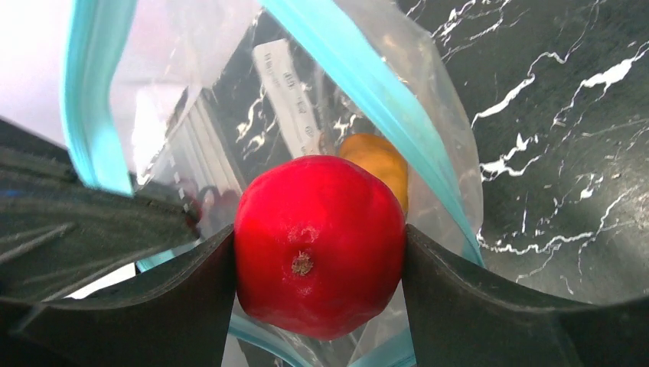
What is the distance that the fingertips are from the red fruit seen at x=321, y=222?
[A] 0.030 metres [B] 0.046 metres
B

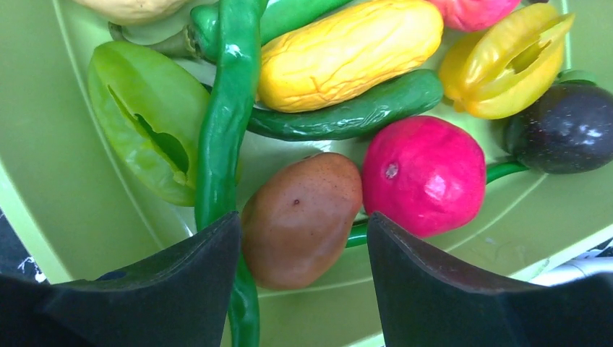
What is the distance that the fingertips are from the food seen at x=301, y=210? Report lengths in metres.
0.010 metres

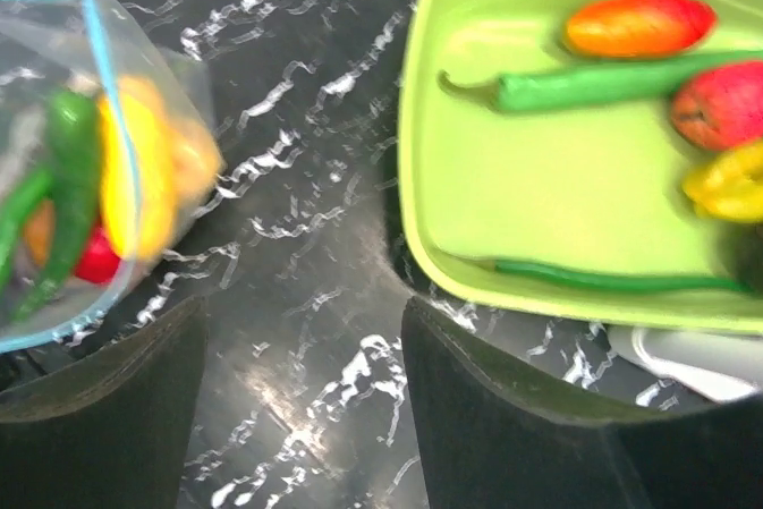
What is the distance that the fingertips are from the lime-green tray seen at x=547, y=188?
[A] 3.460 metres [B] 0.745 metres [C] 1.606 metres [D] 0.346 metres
D

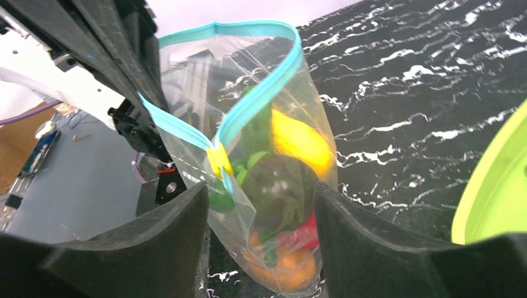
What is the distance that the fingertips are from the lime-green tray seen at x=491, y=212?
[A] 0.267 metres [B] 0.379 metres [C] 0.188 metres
A

